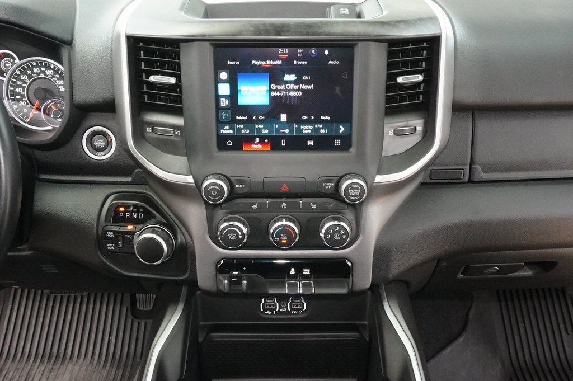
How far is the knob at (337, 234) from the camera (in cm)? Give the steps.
Edges: (334, 215), (334, 248)
Actual size ≈ 4.4 cm
Size in the image = 248 - 215 = 33 px
Focal length ≈ 570 px
Depth = focal length × actual size / size in the image = 570 × 4.4 / 33 = 76.0 cm
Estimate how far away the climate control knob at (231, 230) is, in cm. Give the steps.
Edges: (233, 215), (233, 249)
Actual size ≈ 4.4 cm
Size in the image = 249 - 215 = 34 px
Depth = focal length × actual size / size in the image = 570 × 4.4 / 34 = 73.8 cm
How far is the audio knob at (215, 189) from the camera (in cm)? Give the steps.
Edges: (215, 174), (215, 204)
Actual size ≈ 3.9 cm
Size in the image = 204 - 174 = 30 px
Depth = focal length × actual size / size in the image = 570 × 3.9 / 30 = 74.1 cm
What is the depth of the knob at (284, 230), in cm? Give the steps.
Edges: (284, 215), (284, 249)
Actual size ≈ 4.4 cm
Size in the image = 249 - 215 = 34 px
Depth = focal length × actual size / size in the image = 570 × 4.4 / 34 = 73.8 cm
